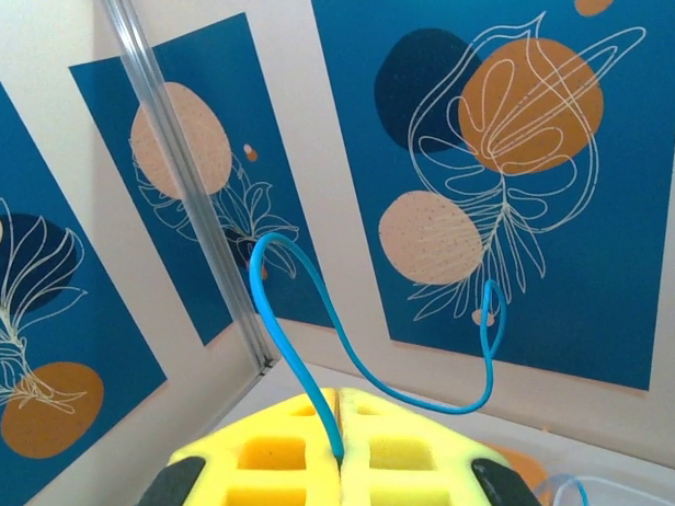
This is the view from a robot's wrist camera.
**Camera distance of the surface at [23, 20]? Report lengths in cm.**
The camera sees the surface at [23, 20] at a depth of 66.4 cm.

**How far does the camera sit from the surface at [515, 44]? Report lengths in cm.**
The surface at [515, 44] sits 48.9 cm from the camera.

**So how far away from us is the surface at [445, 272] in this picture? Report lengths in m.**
From where the picture was taken, the surface at [445, 272] is about 0.697 m away.

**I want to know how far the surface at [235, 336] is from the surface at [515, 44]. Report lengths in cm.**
The surface at [235, 336] and the surface at [515, 44] sit about 85.5 cm from each other.

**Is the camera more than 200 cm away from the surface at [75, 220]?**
no

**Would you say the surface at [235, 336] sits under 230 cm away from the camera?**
yes

